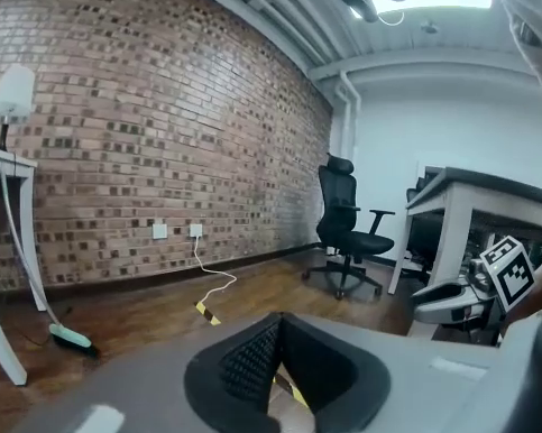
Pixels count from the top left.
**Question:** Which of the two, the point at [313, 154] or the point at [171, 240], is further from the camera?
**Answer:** the point at [313, 154]

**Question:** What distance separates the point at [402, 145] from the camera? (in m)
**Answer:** 1.79 m

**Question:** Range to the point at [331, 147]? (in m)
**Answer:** 2.52 m

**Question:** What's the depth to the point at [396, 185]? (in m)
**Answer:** 1.85 m

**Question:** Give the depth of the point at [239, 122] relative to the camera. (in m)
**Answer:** 1.32 m

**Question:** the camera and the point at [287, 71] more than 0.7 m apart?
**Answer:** yes

